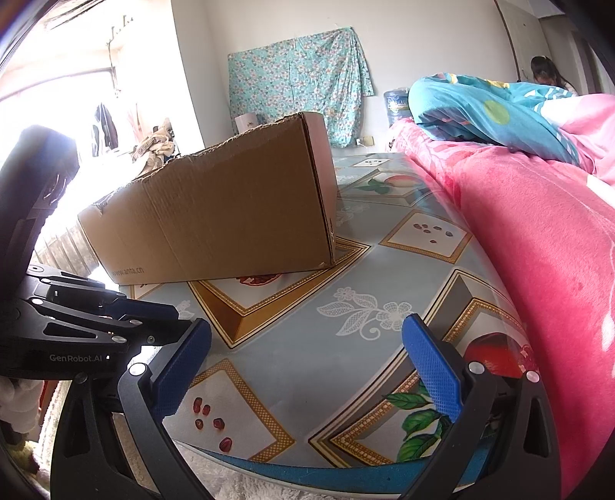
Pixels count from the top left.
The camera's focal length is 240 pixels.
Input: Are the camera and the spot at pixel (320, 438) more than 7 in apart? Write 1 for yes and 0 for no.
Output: 0
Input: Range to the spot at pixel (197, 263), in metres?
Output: 0.197 m.
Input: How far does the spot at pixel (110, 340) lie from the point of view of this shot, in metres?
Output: 0.069 m.
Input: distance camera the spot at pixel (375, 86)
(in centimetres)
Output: 163.9 cm.
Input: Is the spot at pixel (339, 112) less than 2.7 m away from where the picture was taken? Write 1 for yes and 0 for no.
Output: 1
